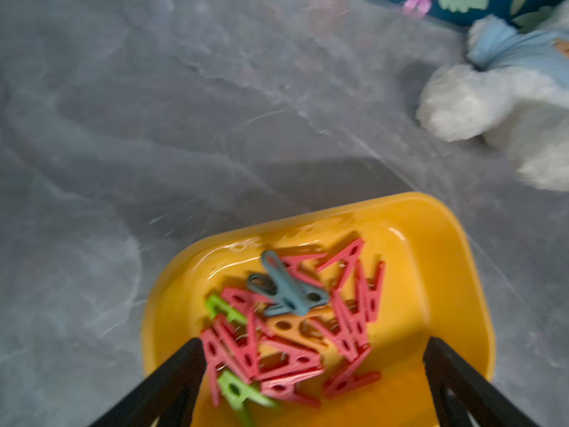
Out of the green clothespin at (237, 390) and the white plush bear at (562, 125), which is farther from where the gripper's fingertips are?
the white plush bear

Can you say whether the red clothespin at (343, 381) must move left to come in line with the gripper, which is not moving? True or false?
true

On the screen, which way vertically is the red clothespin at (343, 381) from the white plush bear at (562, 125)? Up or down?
down

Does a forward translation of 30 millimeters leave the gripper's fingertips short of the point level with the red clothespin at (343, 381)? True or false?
true

